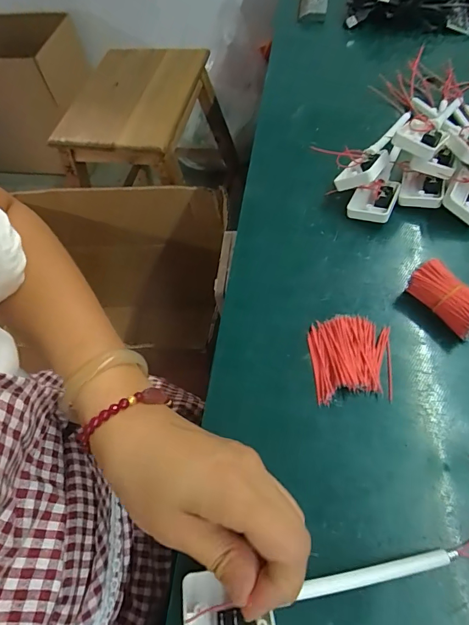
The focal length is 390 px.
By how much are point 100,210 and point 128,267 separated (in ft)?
0.662

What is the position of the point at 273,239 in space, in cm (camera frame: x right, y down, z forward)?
(3.6, -6.8, 36.3)

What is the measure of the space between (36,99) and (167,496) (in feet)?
4.688

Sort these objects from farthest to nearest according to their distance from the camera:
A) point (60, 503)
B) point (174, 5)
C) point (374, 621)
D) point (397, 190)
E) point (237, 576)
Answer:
point (174, 5)
point (397, 190)
point (60, 503)
point (374, 621)
point (237, 576)

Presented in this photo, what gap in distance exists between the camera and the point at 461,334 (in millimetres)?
289

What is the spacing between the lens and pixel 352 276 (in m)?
0.333

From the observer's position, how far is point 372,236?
350 millimetres

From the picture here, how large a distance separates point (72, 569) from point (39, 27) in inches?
62.36

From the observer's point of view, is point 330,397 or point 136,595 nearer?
point 330,397

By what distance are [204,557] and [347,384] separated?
144mm

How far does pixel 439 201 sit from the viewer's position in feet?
1.132

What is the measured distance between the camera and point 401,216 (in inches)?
14.15

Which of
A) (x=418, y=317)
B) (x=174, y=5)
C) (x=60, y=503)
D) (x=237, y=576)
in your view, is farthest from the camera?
(x=174, y=5)

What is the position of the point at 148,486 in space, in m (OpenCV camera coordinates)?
(-0.043, 0.086, 0.194)

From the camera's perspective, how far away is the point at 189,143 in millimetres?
1259

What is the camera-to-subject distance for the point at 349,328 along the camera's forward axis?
0.298 m

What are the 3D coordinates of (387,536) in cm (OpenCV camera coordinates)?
(9.4, 13.8, 24.0)

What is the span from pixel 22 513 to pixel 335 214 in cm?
33.1

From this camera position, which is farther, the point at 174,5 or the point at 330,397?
the point at 174,5

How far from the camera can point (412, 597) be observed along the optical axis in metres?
0.223

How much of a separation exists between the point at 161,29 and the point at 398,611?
1.449 m

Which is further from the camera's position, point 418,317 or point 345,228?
point 345,228

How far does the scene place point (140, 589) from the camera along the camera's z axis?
1.055 feet
